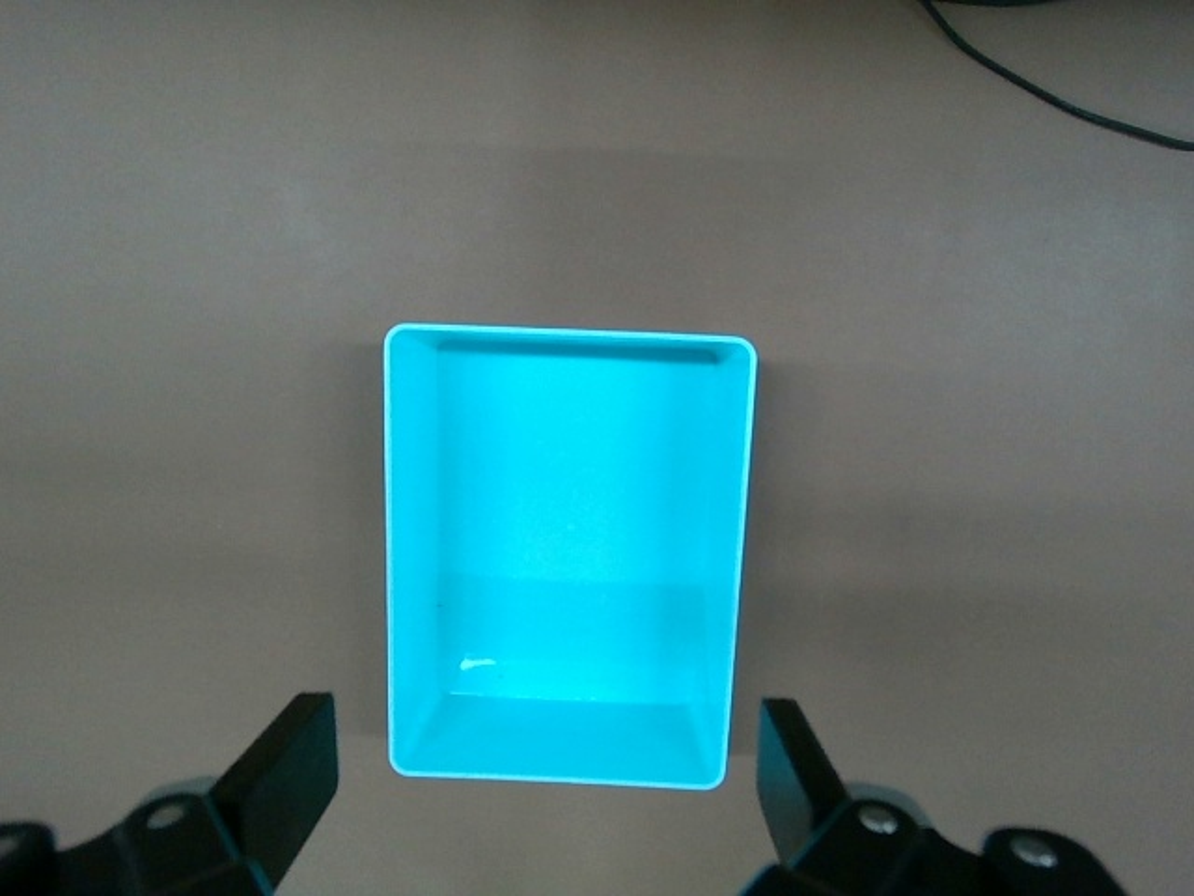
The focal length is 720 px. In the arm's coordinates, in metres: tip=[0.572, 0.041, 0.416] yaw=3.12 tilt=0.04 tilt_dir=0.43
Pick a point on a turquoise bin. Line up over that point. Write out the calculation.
Turquoise bin: at (569, 465)
Going straight down, the gripper lands at: (600, 459)
Offset right in the picture: about -0.024 m
Offset up in the picture: about -0.005 m
Picture right, in the arm's axes = (cos(yaw), sin(yaw)) = (cos(3.12), sin(3.12)) = (-1.000, 0.022)
Picture up, in the arm's axes = (-sin(yaw), cos(yaw)) = (-0.022, -1.000)
Move = offset right * picture right + offset up * picture up = -0.024 * (-1.000, 0.022) + (-0.005) * (-0.022, -1.000) = (0.024, 0.004) m
Target = tip + move = (0.572, 0.041) + (0.024, 0.004) = (0.596, 0.045) m
Length of the move = sqrt(0.024^2 + 0.004^2) = 0.024 m
Already lined up (within 0.02 m)? 0.024 >= 0.02, so no
